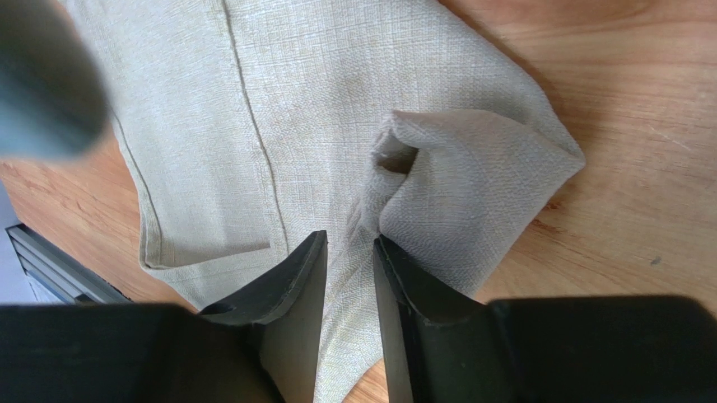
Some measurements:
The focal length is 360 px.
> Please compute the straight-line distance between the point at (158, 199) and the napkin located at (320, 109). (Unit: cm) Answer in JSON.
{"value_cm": 15.3}
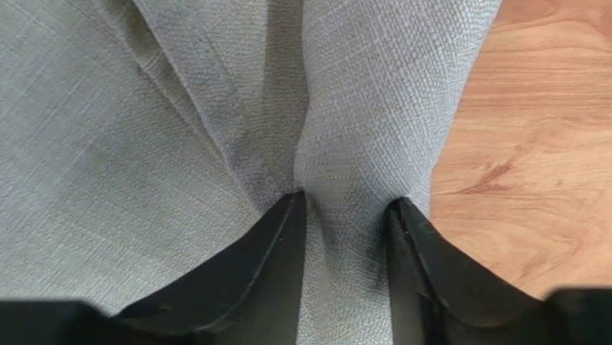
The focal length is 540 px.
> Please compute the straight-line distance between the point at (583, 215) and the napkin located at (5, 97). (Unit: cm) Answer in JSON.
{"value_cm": 21.2}
